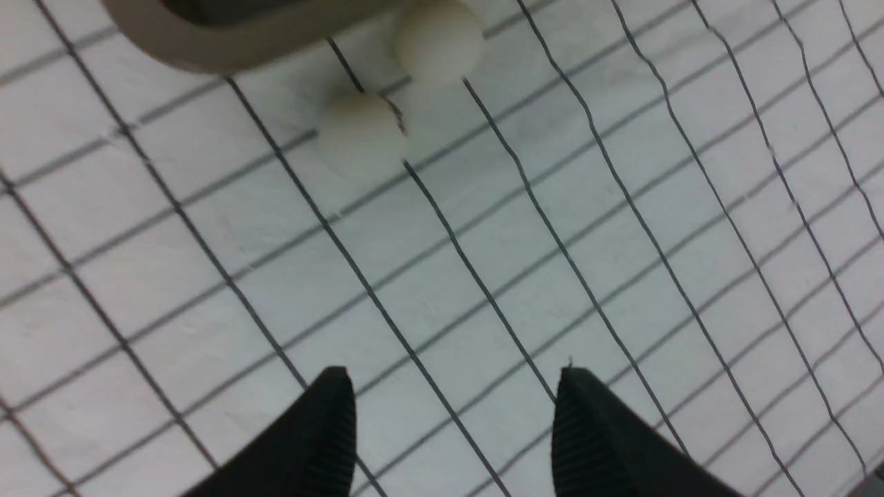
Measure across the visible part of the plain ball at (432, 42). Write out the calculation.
Actual size ≈ 4.1 cm
Edges: (394, 42), (483, 42)
Size in pixels = 483 - 394 = 89 px
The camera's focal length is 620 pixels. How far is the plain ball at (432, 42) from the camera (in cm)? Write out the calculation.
Distance from the camera = focal length × actual size / size in pixels = 620 × 4.1 / 89 = 28.6 cm
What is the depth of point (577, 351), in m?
0.325
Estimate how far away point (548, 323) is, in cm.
31.9
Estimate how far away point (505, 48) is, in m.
0.313
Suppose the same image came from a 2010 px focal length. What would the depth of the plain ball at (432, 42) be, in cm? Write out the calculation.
Distance from the camera = focal length × actual size / size in pixels = 2010 × 4.1 / 89 = 92.6 cm
